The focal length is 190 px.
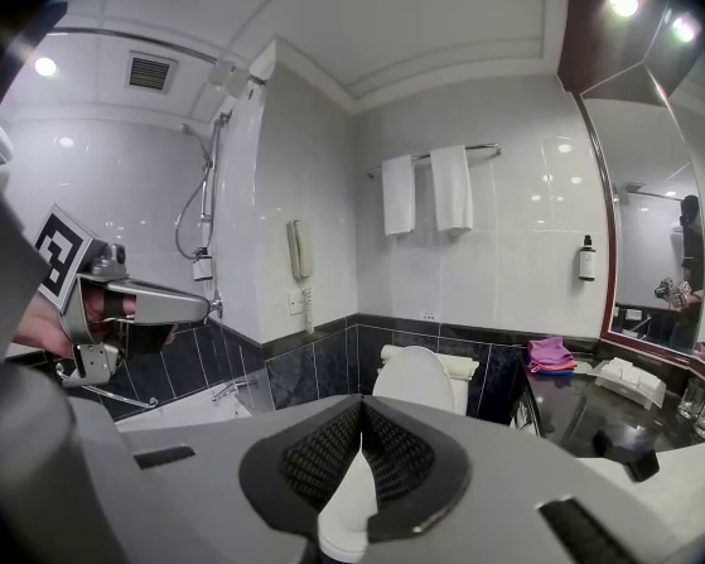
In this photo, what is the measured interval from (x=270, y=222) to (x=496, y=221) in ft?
2.809

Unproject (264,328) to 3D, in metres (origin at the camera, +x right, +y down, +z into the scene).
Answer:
(-0.309, 0.158, 0.621)

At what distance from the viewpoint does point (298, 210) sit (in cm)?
73.5

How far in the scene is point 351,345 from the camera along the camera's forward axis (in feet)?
3.378

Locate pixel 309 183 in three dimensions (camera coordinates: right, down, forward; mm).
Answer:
(-185, -423, 774)

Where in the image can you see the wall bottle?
[587,260]

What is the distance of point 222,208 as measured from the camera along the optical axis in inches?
30.27

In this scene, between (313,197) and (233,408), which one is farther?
(233,408)

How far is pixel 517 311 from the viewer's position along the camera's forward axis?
0.597m

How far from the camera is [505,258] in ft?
2.044

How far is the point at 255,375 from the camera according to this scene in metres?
0.681

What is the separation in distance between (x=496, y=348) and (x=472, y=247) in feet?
1.437

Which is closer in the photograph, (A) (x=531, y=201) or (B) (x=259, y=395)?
(A) (x=531, y=201)

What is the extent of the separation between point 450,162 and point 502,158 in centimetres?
23.1

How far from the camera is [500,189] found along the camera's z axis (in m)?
0.613

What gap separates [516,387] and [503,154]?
993 millimetres

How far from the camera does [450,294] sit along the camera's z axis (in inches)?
30.02

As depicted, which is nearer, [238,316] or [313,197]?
[238,316]
